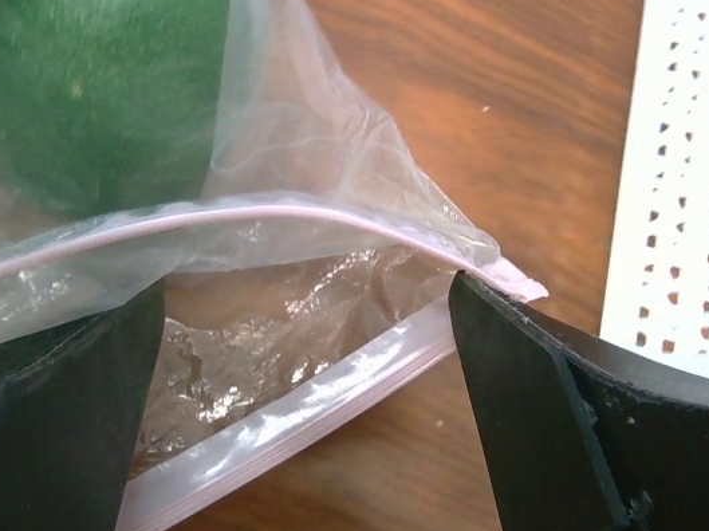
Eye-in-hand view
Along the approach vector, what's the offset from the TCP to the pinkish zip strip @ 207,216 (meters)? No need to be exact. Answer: 0.02 m in the pointing direction.
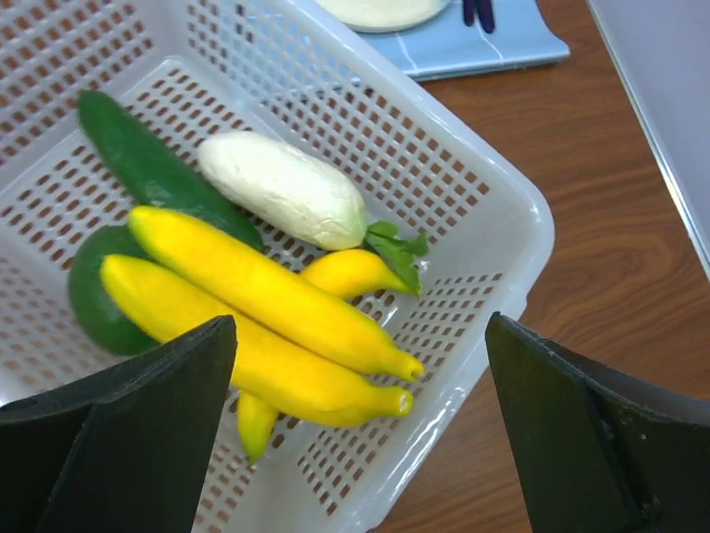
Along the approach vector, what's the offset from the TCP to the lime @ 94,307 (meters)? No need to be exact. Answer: 0.06 m in the pointing direction.
